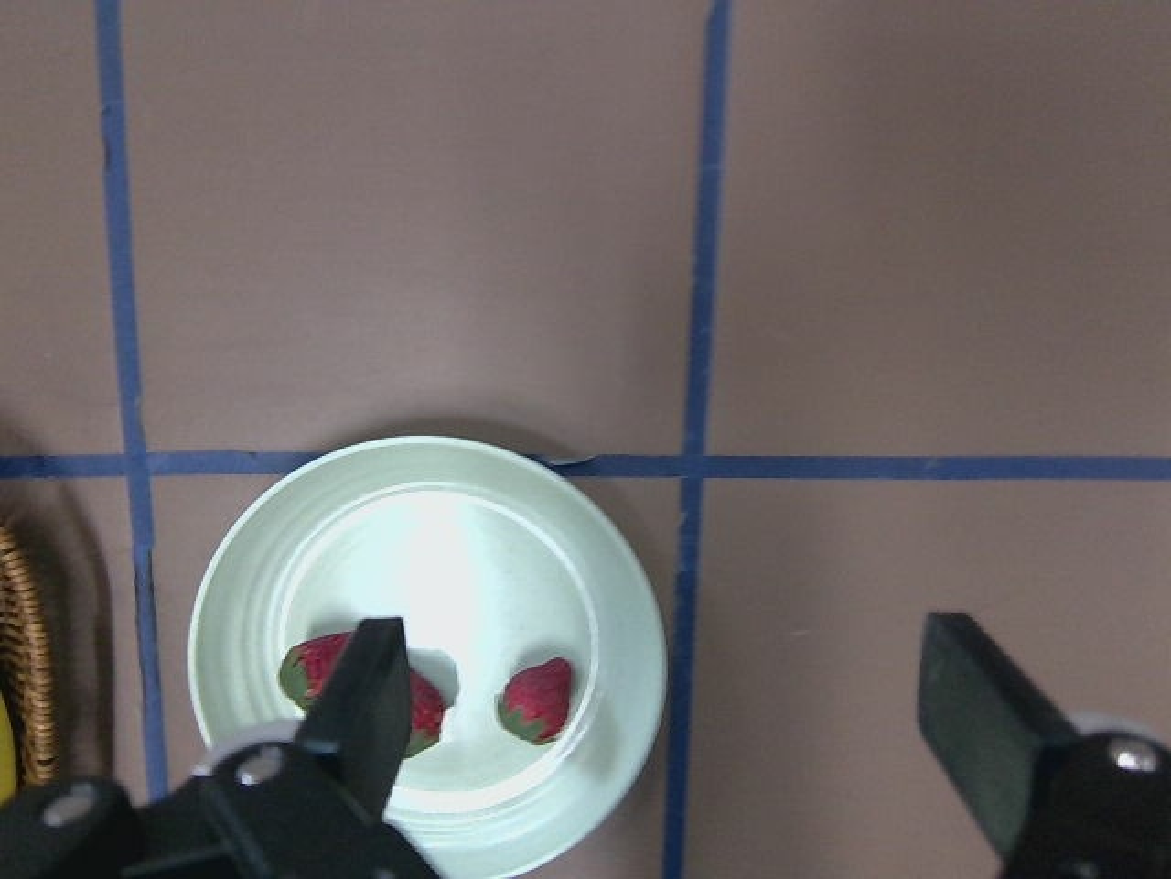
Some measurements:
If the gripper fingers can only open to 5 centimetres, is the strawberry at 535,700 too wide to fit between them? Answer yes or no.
No
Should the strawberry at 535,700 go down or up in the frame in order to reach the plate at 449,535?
up
